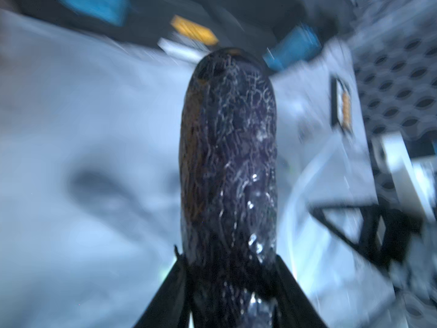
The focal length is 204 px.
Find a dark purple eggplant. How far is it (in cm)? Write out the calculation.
Position in the image: (229, 151)
Endpoints: (181, 195), (276, 195)
Size in pixels = 276 - 181 = 95 px
Real size ~ 3.7 cm
Distance = focal length * real size / size in pixels = 204 * 3.7 / 95 = 7.9 cm
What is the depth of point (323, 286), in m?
0.42
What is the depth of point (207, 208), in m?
0.07
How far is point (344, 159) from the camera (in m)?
0.54
